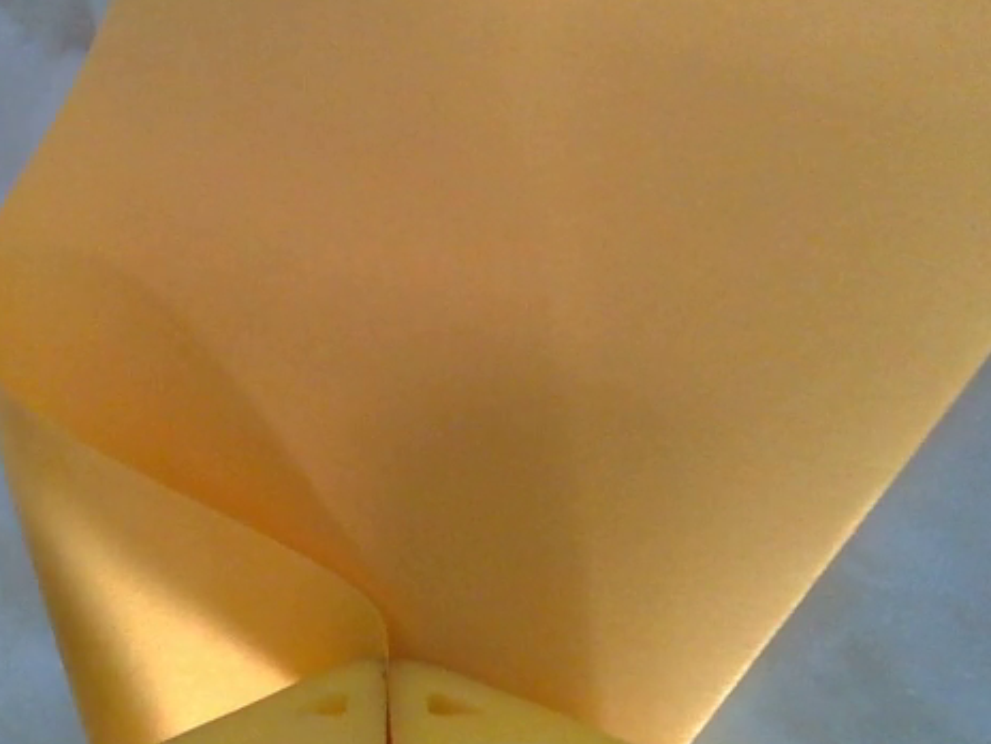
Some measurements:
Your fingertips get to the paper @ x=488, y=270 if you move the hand 10 mm right, 47 mm up and 10 mm forward.
